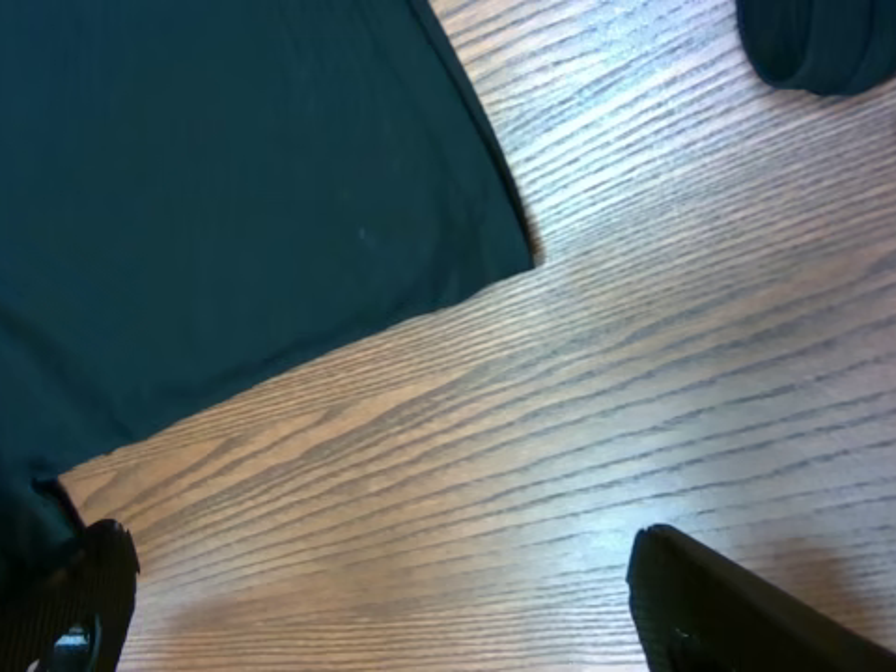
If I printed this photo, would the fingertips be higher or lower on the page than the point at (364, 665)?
higher
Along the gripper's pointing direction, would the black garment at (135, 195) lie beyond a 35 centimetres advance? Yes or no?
no
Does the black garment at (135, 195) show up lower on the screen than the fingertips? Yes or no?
no
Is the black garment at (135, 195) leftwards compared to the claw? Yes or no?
yes
